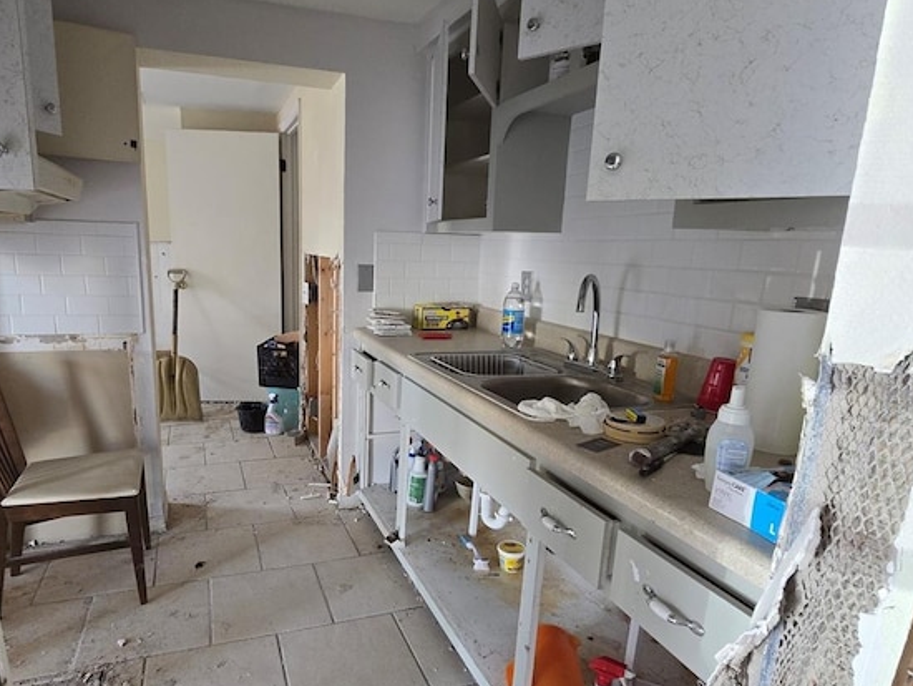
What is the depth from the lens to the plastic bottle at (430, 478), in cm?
268.2
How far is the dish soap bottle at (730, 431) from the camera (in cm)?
100.0
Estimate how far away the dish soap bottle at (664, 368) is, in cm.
171.4
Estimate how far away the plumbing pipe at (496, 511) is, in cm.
219.5
